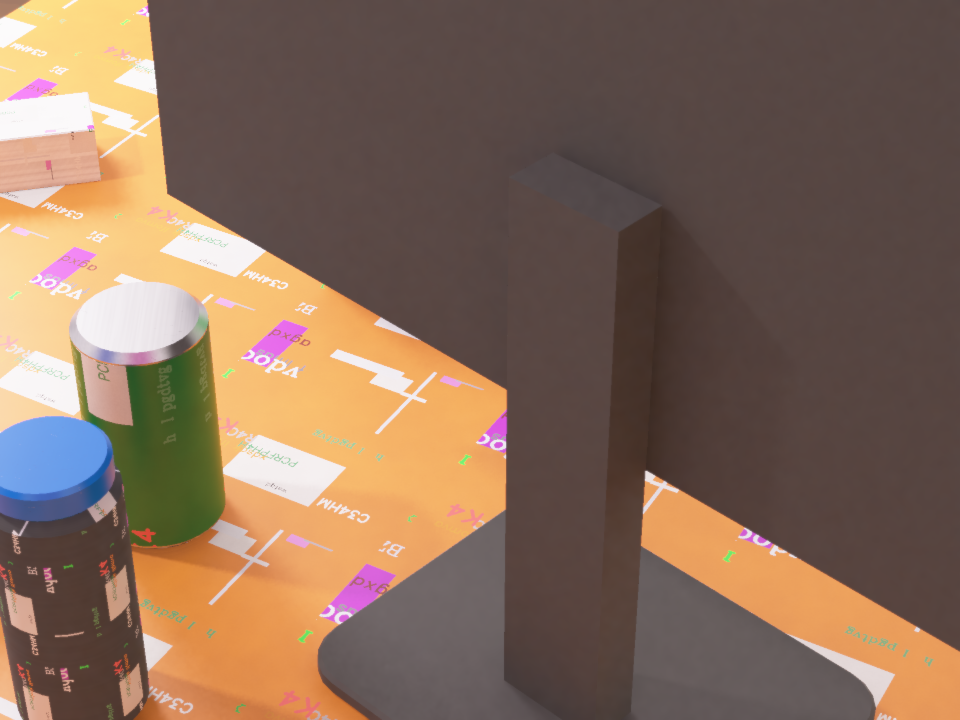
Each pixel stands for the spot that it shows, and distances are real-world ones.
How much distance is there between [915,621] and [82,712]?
37.0cm

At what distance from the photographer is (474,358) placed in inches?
35.90

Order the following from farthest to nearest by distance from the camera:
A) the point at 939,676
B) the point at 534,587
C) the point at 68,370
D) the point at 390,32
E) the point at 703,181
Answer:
the point at 68,370
the point at 939,676
the point at 534,587
the point at 390,32
the point at 703,181

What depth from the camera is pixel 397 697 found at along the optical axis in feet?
3.121

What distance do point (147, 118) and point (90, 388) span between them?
0.433 metres

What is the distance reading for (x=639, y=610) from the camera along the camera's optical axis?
99.7 cm

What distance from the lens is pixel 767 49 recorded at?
0.714 meters

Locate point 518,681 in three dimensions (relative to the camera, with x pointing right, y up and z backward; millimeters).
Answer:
(17, -146, -952)

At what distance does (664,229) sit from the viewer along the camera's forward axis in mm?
790

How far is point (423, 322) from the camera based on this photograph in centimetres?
92.7

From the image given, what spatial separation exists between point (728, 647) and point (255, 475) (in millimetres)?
270

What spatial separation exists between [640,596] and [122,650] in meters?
0.249

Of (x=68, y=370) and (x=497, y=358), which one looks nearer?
(x=497, y=358)

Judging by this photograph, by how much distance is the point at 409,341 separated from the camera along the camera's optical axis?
3.894 ft

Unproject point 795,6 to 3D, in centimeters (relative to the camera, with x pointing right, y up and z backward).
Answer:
(10.5, 11.7, -69.7)

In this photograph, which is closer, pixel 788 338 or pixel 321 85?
pixel 788 338

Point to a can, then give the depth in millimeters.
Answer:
(153, 406), 989 millimeters

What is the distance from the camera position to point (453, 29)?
2.706 feet
